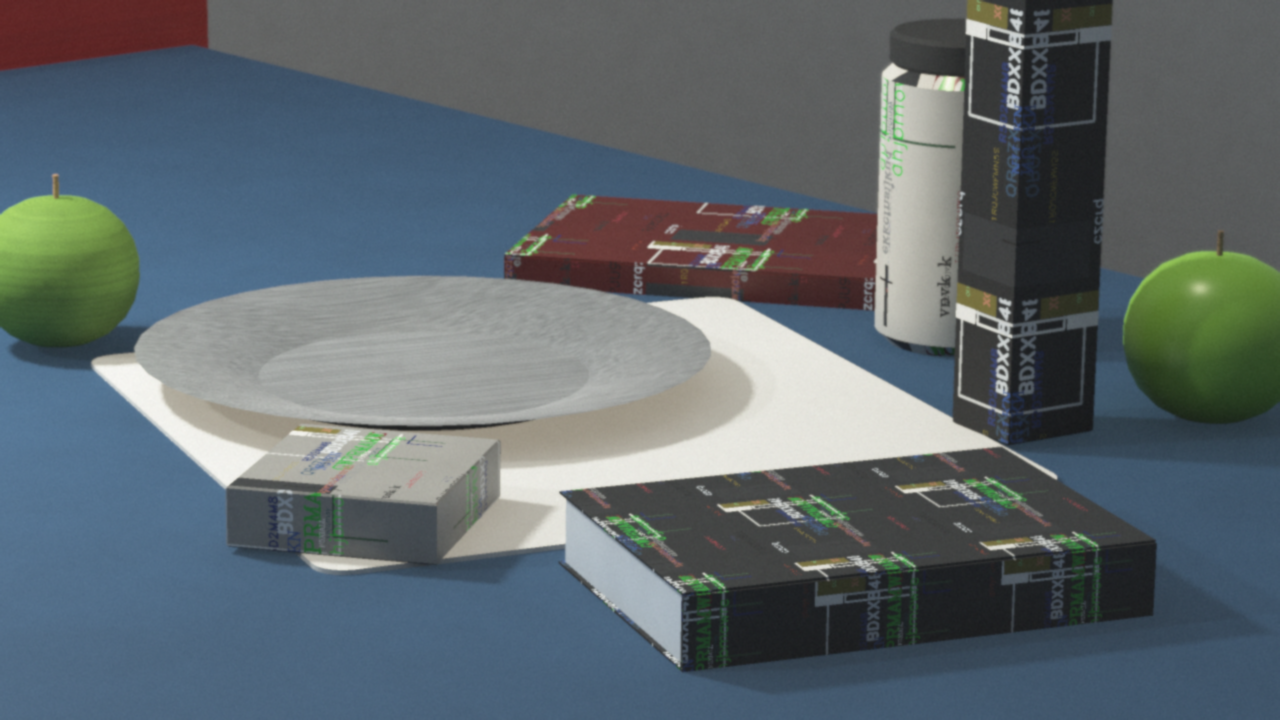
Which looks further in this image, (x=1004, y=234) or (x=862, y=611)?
(x=1004, y=234)

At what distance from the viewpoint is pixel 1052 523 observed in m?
1.31

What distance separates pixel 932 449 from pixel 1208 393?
0.12 meters

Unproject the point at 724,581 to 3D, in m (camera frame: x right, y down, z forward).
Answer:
(0.028, 0.074, 1.245)

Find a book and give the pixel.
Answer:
(853, 557)

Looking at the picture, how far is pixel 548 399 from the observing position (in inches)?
60.46

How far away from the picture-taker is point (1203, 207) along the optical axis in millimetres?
5165

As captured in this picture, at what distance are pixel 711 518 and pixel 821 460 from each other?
0.17 metres

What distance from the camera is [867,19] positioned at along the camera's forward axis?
16.073 feet

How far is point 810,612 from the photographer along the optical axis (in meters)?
1.25

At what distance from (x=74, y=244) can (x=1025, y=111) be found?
0.41m

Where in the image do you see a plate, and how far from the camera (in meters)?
(423, 351), 1.606 meters

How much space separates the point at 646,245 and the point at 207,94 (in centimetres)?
49.8

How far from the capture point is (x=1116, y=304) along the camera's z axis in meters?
1.73

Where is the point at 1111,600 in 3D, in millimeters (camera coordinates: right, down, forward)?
(163, 83, 1293)

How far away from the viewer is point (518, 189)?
1943mm

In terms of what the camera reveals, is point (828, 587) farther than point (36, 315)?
No

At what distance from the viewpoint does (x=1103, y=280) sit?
1.77m

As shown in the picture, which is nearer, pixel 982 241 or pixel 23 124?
pixel 982 241
